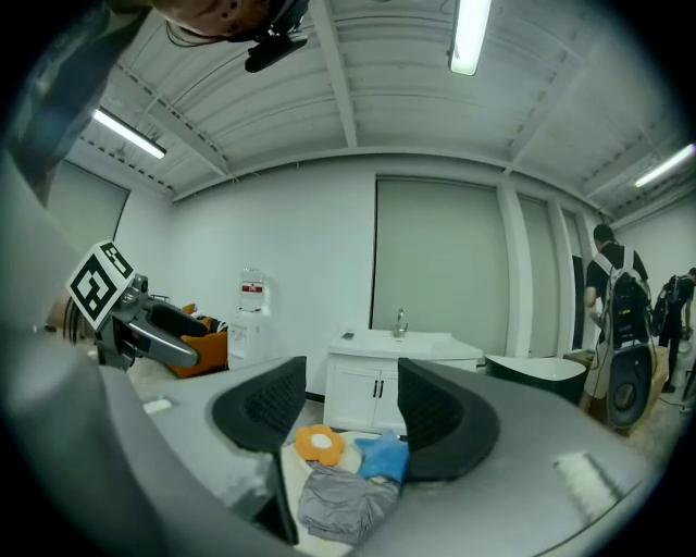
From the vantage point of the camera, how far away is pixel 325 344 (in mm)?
1489

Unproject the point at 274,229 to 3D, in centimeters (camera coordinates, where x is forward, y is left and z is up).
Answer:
(173.6, 82.8, 59.4)

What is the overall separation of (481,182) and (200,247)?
3910 mm

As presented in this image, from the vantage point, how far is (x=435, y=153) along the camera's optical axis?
1.403 m

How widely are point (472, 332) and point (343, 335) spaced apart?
1307 mm

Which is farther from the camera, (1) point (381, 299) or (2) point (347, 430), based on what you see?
(1) point (381, 299)

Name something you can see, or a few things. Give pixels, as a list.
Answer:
- star cushion (383, 456)
- shorts (346, 499)

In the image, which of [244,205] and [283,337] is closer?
[283,337]

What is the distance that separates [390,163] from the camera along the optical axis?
1606mm

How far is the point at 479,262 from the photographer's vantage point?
57.94 inches

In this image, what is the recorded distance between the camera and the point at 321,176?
1726mm

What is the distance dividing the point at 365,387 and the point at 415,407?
105.6 cm

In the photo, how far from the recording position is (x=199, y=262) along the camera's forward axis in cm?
192.6

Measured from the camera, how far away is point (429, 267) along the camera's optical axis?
1.547 m

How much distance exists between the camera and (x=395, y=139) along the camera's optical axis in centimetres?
142.8

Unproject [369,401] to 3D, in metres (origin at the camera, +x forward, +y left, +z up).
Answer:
(0.919, -0.139, -0.776)

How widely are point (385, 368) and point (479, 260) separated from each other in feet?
4.889

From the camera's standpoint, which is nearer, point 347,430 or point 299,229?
point 347,430
